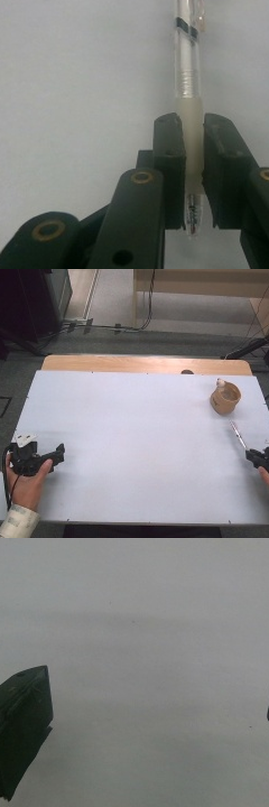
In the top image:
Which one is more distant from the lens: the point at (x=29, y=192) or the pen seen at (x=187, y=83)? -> The point at (x=29, y=192) is the farther one.
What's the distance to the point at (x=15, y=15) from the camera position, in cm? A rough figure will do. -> It's roughly 18 centimetres from the lens.
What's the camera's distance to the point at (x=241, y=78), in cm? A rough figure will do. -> Its depth is about 14 centimetres.
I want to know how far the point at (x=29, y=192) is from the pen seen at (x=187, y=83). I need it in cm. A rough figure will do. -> approx 9 centimetres
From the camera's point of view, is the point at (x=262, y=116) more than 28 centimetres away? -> no
